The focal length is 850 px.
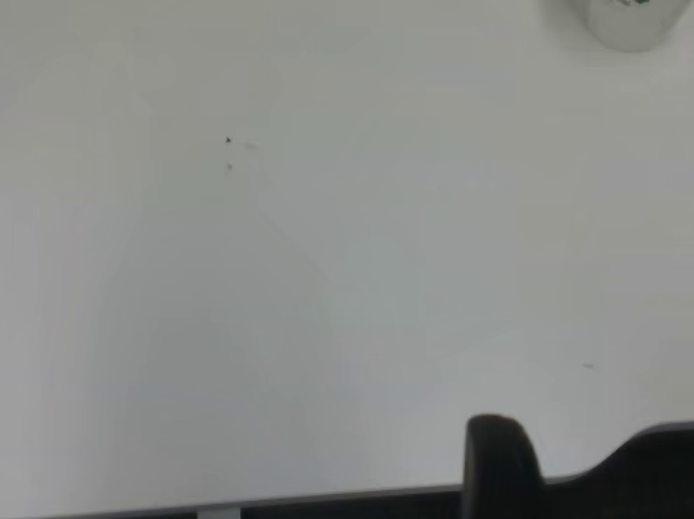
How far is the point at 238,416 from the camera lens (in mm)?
476

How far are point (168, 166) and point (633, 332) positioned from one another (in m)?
0.303

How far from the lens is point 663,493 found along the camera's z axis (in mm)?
1294

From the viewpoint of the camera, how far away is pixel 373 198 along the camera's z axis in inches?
21.31

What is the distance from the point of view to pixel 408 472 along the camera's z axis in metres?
0.464

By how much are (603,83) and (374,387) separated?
267 millimetres

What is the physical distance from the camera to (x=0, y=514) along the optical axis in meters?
0.450

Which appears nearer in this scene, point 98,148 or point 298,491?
point 298,491

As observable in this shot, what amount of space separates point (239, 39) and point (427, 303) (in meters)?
0.232

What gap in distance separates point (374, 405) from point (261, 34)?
10.84 inches

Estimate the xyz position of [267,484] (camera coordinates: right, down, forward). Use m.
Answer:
(-0.043, 0.122, 0.460)

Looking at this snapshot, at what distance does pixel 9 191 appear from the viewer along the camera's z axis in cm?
53.7

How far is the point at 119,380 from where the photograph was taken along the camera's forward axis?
19.08 inches

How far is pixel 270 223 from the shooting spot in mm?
532

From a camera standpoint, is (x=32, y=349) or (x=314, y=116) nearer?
(x=32, y=349)

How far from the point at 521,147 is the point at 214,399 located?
0.255 metres

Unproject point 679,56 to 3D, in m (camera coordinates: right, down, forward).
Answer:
(0.227, -0.139, 0.595)

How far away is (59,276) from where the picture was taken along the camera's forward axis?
0.512 meters

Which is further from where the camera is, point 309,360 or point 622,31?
point 622,31

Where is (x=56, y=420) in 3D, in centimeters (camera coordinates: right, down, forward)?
(-16.0, 8.9, 47.3)

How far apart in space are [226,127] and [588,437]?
29.6 cm
